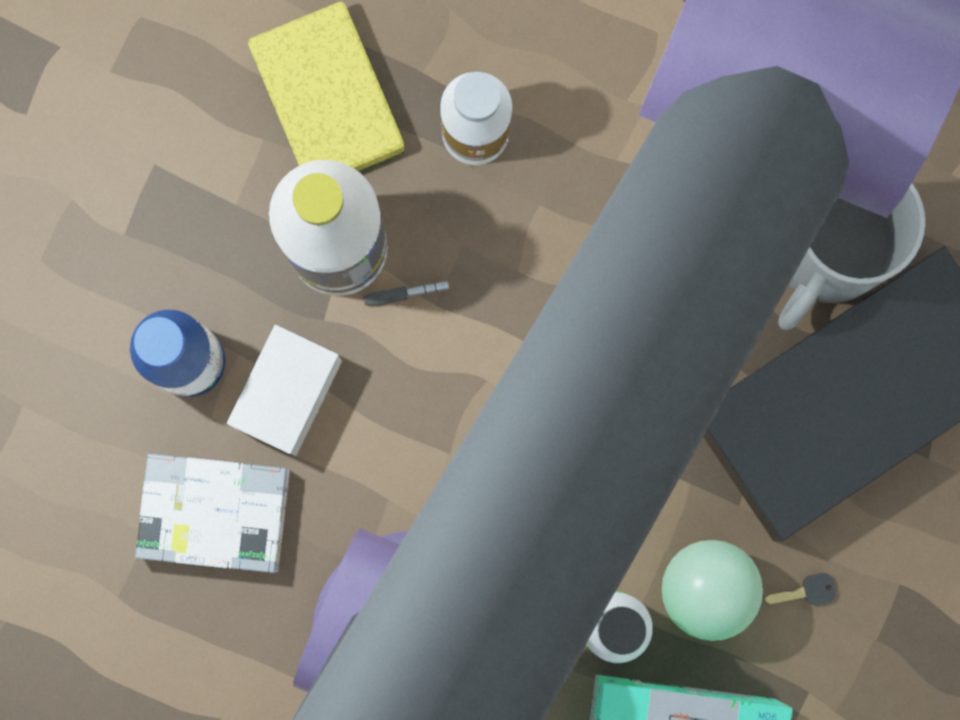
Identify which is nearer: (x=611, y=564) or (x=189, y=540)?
(x=611, y=564)

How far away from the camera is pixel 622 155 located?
1.395m

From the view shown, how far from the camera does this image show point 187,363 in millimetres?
1265

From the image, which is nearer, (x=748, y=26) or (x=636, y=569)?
(x=748, y=26)

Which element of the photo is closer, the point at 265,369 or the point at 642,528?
the point at 642,528

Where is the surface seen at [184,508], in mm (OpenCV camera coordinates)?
(-198, 100, 1340)

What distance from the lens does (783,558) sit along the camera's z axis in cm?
137.1

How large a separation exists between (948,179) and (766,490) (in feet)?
0.855

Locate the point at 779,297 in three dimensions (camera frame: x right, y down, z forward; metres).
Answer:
(0.121, -0.025, 0.809)

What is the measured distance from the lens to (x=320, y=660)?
1185mm

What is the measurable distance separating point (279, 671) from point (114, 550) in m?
0.140

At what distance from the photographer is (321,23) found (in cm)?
137.3

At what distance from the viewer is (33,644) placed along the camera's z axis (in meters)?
1.361

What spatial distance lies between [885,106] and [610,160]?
0.602 meters

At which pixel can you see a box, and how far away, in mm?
[846,400], 1339 mm

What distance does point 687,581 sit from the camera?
131.0 centimetres

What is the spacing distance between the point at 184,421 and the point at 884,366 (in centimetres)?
47.8

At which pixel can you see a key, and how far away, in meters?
(809, 591), 1.366 meters

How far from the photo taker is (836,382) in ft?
4.397
